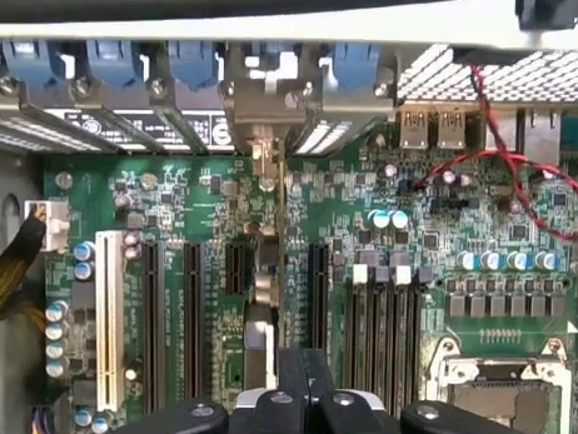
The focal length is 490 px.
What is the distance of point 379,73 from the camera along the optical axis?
0.448ft

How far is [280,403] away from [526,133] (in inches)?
6.89

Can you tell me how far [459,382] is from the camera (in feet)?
0.816

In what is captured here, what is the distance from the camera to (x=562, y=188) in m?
0.258

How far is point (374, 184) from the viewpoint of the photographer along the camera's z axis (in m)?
0.251

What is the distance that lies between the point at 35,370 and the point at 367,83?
218 millimetres

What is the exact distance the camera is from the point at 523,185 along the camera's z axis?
0.839 feet

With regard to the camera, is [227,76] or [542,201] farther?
[542,201]

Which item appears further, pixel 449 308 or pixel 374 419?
pixel 449 308

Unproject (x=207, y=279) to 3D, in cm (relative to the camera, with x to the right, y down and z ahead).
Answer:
(-4.1, 3.1, 24.5)

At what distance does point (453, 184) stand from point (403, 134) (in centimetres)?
3.9

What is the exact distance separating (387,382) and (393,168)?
0.107m

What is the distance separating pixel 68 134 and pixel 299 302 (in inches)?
5.21

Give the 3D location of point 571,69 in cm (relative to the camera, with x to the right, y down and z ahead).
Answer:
(9.4, -4.9, 16.9)

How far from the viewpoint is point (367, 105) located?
13.9 centimetres

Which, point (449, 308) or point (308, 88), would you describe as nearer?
point (308, 88)

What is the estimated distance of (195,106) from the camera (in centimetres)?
14.1

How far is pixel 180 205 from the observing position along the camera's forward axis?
9.60 inches

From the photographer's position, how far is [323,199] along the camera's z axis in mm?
249

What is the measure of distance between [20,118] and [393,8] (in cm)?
11.3

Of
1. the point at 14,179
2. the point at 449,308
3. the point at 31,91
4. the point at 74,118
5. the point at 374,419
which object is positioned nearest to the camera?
the point at 374,419

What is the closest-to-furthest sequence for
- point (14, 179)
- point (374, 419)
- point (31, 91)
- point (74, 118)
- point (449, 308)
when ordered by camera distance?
point (374, 419)
point (31, 91)
point (74, 118)
point (14, 179)
point (449, 308)

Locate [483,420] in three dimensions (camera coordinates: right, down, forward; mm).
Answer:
(41, 43, 104)
